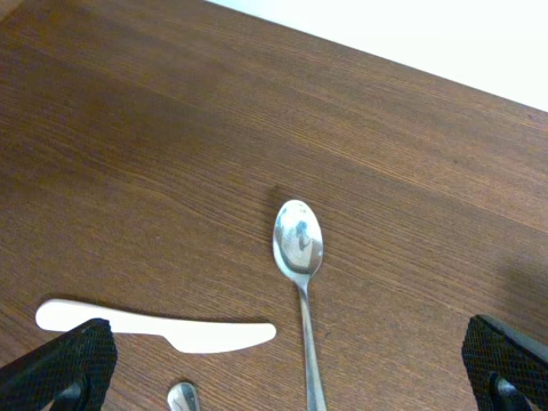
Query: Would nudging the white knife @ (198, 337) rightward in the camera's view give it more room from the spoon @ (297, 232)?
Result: No.
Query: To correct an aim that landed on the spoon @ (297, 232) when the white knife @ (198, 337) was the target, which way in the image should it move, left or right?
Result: Left.
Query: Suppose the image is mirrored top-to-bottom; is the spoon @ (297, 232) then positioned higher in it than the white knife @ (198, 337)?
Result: No.
